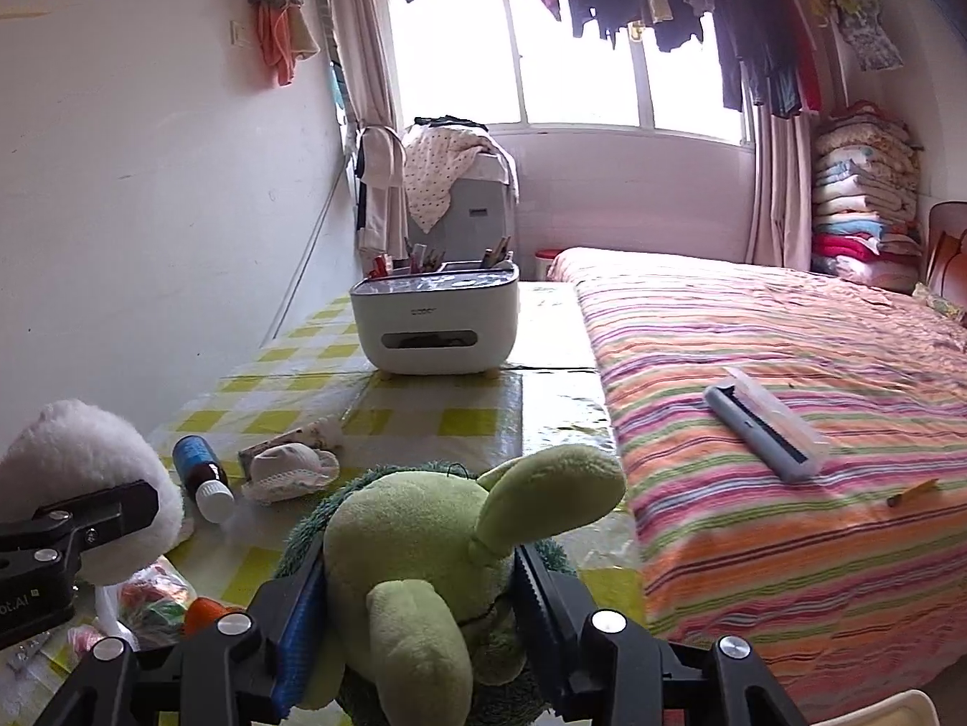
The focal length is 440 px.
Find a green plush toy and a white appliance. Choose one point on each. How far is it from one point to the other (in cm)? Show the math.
Green plush toy: at (422, 657), depth ≈ 7.0 cm
White appliance: at (450, 320), depth ≈ 48.3 cm
Difference across the image ≈ 16.3 cm
Depth difference = 48.3 - 7.0 = 41.3 cm
Distance = sqrt(difference across the image^2 + depth difference^2) = sqrt(16.3^2 + 41.3^2) = 44.4 cm
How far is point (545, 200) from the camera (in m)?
2.308
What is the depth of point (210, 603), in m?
0.217
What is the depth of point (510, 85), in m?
2.004
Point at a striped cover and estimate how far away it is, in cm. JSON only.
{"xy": [717, 566], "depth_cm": 25.2}
